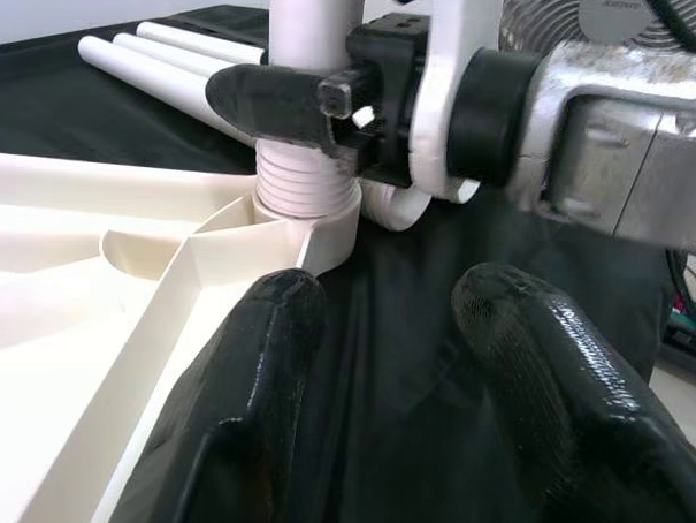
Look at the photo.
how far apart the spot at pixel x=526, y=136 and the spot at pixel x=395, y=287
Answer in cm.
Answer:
13.1 cm
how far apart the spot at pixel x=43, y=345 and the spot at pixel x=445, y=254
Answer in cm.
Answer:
20.6 cm
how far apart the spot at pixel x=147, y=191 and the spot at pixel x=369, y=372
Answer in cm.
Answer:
14.3 cm
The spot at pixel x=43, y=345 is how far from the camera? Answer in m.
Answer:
0.189 m
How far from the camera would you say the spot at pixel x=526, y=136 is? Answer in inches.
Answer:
5.4 in
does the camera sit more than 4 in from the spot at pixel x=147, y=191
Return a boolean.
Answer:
True
